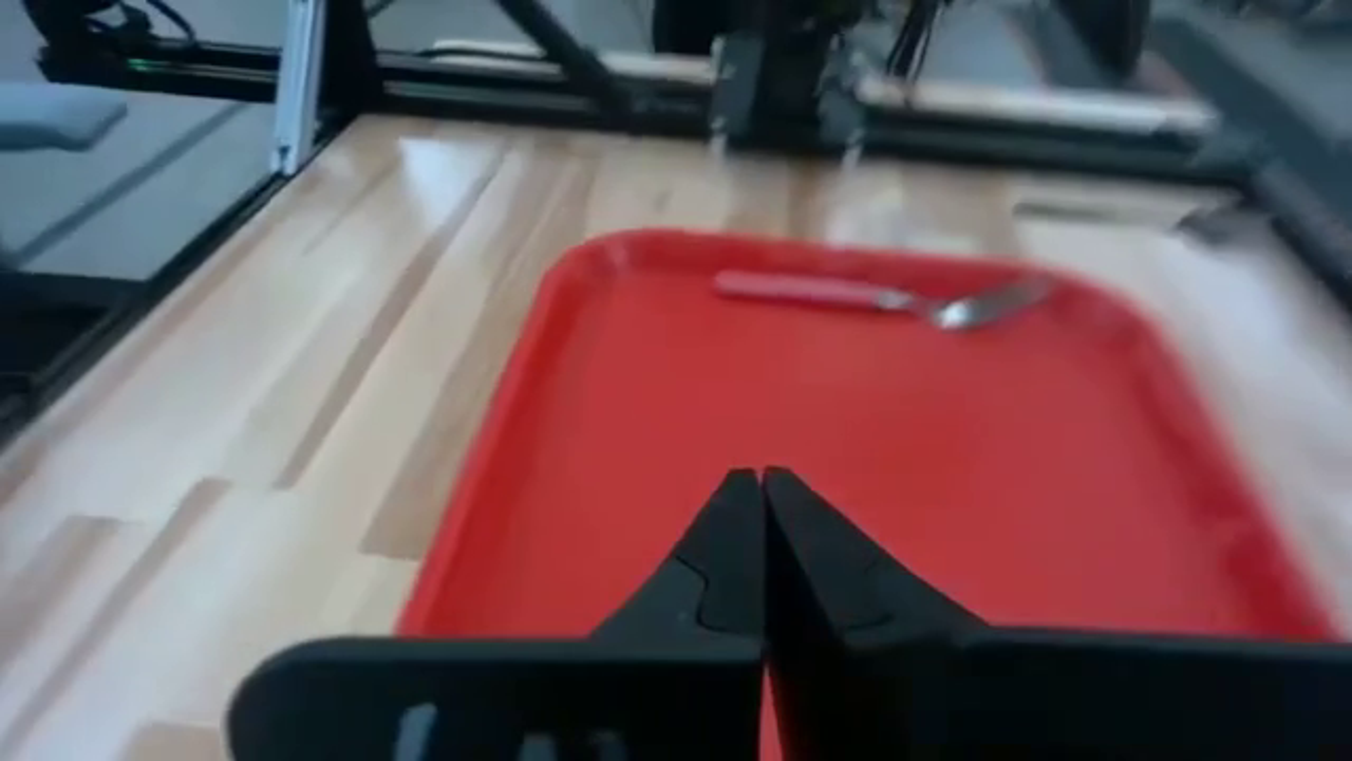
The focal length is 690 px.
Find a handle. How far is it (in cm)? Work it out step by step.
Position in the image: (805, 288)
Edges: (714, 281), (916, 299)
Apparent size = √((916 − 714)² + (299 − 281)²) = 203 px
True size ≈ 12.4 cm
Distance = focal length × true size / apparent size = 690 × 12.4 / 203 = 42.1 cm
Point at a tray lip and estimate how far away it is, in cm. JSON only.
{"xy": [1306, 592], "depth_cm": 26.5}
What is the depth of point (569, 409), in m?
0.349
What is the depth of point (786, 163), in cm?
54.4
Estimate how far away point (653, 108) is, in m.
0.554
